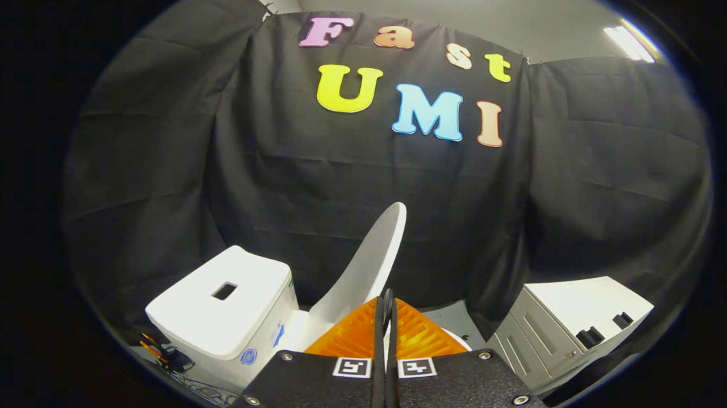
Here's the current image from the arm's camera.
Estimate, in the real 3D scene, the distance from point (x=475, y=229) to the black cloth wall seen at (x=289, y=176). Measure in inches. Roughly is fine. 41 inches
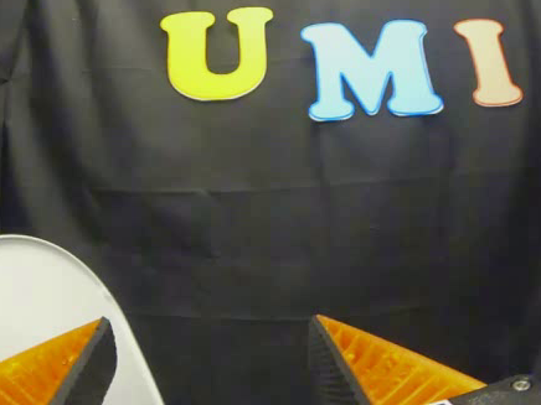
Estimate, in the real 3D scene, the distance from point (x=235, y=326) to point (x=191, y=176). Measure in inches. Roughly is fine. 20 inches
